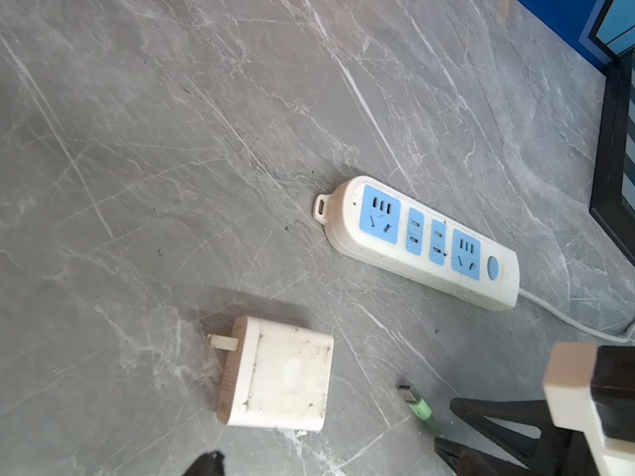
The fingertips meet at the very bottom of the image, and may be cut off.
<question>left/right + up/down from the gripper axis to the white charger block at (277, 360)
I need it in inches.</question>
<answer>It's 1.4 in left and 1.9 in down in the gripper's frame.</answer>
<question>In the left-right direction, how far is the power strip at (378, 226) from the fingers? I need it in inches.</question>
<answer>Maybe 1.1 in right.</answer>
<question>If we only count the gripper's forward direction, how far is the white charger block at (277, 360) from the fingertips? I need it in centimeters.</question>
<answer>Around 9.7 cm to go.</answer>
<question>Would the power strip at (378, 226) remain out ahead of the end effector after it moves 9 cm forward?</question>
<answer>Yes.</answer>
